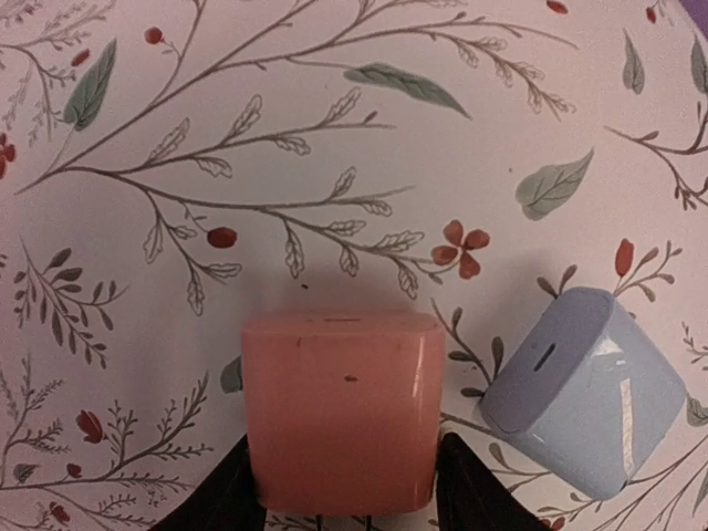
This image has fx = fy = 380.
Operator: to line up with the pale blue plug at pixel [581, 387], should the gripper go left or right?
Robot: Right
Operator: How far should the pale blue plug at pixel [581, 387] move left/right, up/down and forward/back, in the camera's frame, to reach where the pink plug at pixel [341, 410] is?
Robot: Left: 51 mm, down: 2 mm and forward: 2 mm
